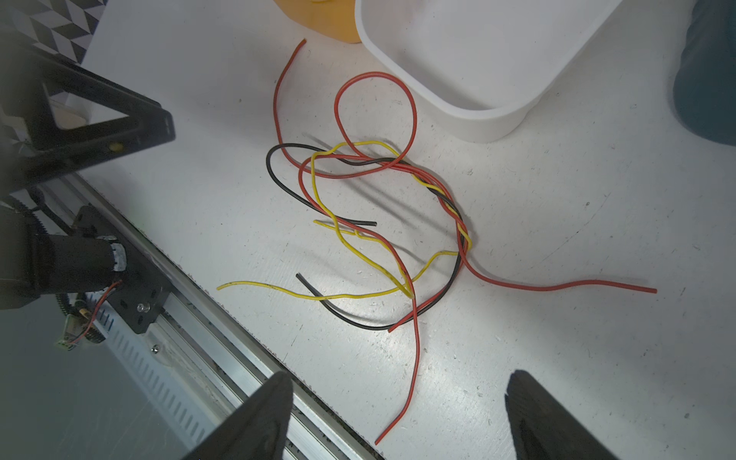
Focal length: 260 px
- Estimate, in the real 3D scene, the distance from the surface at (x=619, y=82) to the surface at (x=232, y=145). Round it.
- Best guess: 41 cm.
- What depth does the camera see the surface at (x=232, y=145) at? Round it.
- About 33 cm.
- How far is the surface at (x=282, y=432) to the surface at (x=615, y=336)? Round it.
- Best guess: 22 cm.
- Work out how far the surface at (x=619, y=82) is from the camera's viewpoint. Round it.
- Maybe 20 cm.
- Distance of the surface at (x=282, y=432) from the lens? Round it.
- It's 9 cm away.
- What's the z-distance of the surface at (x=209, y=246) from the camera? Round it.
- Roughly 31 cm from the viewpoint.
